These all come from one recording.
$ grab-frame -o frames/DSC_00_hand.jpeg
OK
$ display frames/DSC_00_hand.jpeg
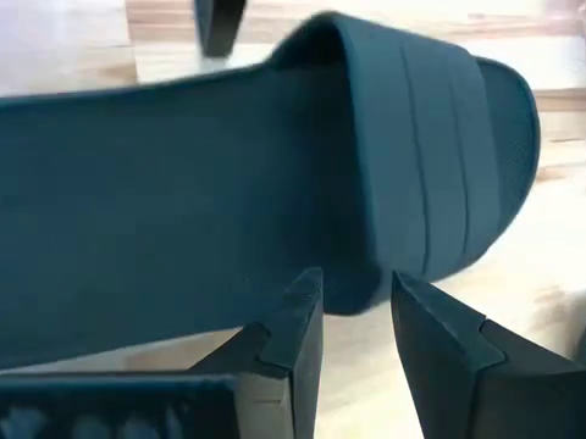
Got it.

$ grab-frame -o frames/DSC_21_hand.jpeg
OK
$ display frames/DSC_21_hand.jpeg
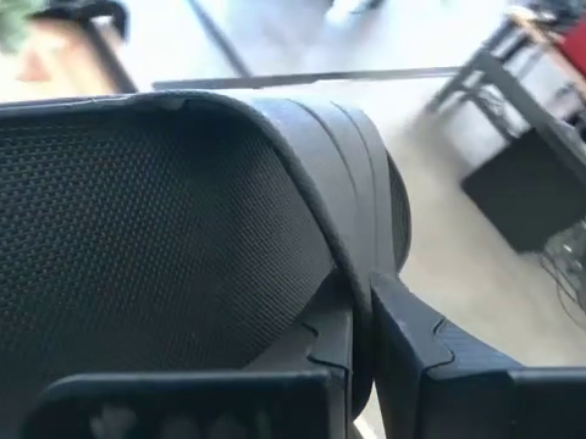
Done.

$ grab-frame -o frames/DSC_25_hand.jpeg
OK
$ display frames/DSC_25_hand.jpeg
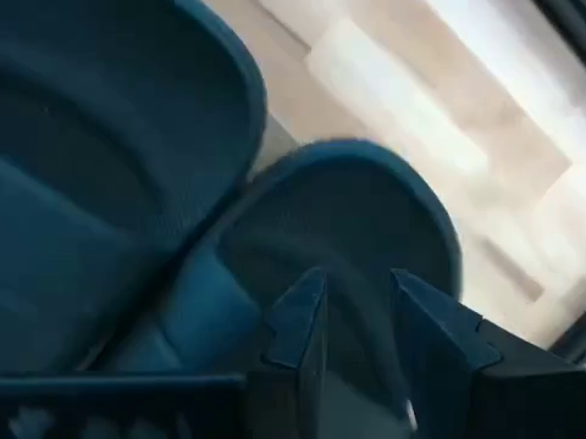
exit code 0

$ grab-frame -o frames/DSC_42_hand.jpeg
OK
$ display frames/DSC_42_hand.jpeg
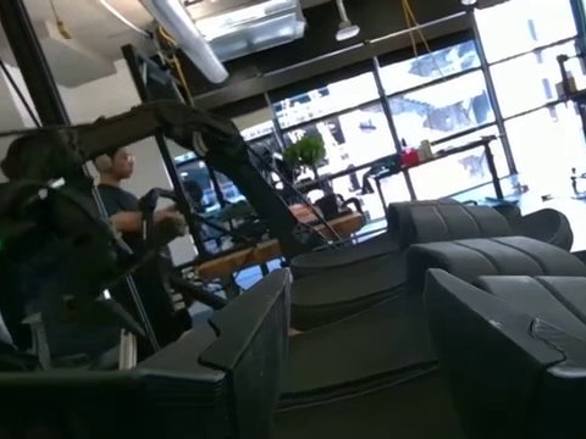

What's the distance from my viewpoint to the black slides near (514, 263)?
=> 179 millimeters
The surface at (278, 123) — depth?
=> 4209 millimeters
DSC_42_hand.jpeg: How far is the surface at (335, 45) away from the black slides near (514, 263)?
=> 4250 millimeters
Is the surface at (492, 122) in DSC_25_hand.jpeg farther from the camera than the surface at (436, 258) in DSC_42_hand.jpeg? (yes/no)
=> yes
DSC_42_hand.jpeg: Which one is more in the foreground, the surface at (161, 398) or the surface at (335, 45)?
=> the surface at (161, 398)
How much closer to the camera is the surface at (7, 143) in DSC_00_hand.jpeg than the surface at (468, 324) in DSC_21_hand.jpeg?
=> 2005 millimeters
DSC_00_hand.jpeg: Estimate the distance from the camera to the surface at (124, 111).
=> 152 millimeters
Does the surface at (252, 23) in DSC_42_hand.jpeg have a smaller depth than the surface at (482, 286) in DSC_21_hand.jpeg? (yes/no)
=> no
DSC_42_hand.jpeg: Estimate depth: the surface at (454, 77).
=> 3893 millimeters
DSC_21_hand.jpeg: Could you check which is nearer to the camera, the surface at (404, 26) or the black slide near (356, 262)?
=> the black slide near (356, 262)
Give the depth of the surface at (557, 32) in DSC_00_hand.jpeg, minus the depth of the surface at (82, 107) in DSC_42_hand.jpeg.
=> -3557 millimeters
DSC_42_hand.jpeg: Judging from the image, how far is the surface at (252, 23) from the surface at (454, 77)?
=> 2063 millimeters
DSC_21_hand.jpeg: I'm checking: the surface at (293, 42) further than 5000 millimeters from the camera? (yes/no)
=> no
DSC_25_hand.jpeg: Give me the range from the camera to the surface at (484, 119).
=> 288 millimeters
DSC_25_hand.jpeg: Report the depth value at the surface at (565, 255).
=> 319 millimeters
